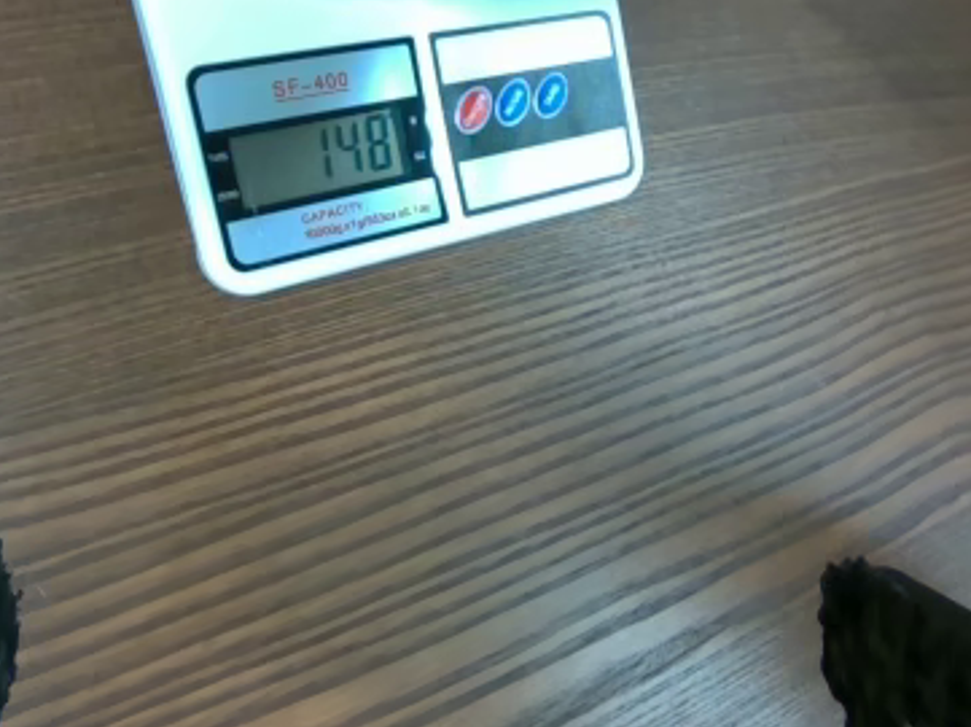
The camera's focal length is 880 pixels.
Question: What lateral and vertical jog brings the TCP onto the line toward the scale near (394, 65)?
Answer: left by 1.4 centimetres, up by 2.0 centimetres

Question: What advance is still needed to bring the fingertips level with the scale near (394, 65)?
[A] 32.6 centimetres
[B] 18.5 centimetres
Answer: [B]

